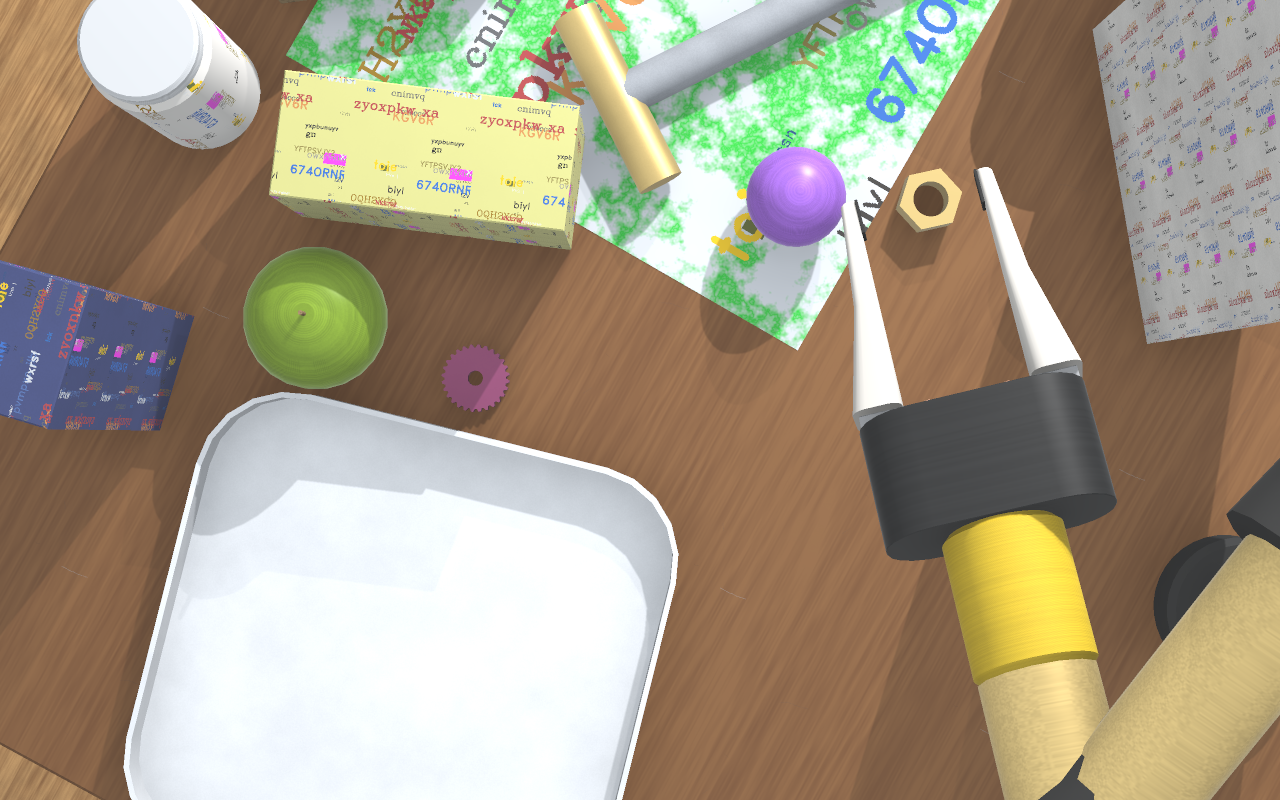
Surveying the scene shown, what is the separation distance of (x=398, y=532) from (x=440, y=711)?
10.7cm

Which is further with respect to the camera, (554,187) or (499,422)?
(499,422)

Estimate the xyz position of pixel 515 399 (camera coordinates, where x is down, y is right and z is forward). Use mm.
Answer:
(0, -73, 1065)

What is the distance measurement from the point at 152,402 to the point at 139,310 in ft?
0.302

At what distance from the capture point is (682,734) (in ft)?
3.481

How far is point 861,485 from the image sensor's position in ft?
3.490

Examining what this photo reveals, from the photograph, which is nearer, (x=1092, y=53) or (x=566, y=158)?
(x=566, y=158)

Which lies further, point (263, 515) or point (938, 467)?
point (263, 515)

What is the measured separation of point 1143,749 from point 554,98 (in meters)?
0.552

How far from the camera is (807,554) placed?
1.063 meters

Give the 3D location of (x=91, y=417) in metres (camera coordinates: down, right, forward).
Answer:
(0.009, -0.279, 0.925)

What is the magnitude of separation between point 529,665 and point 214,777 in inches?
7.64

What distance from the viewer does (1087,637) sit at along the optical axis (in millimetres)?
721

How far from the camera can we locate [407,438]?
41.79 inches

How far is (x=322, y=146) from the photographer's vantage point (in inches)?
38.15

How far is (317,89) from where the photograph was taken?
0.970 meters

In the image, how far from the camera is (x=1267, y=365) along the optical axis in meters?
1.065
